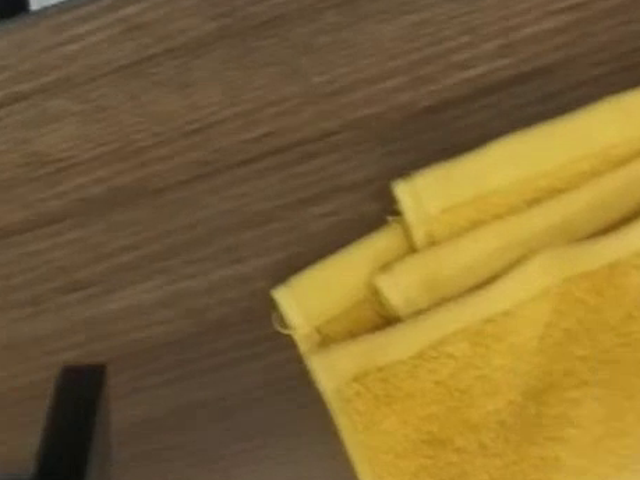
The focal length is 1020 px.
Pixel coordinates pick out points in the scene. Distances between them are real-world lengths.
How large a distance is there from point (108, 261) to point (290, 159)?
0.209 feet

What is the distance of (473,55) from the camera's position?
0.305m

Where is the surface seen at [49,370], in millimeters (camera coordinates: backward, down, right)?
(-317, 41, -86)

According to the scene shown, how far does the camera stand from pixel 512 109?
1.020 feet

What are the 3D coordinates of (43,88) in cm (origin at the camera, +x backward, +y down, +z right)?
(-29.3, -4.4, -8.0)

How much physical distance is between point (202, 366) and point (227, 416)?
0.019 meters

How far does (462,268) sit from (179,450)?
109 mm

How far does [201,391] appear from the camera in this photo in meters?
0.325

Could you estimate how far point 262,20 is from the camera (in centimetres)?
29.5

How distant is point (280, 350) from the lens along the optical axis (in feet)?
1.064

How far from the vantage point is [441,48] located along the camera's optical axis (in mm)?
304

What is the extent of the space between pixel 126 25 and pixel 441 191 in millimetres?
102

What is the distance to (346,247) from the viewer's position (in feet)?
1.024

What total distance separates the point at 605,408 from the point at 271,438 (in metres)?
0.103

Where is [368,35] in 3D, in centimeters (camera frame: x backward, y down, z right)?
(-30.0, -5.9, 1.3)

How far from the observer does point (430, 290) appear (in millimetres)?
309

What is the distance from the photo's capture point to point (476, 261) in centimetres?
30.9

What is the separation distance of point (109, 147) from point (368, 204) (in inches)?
3.14
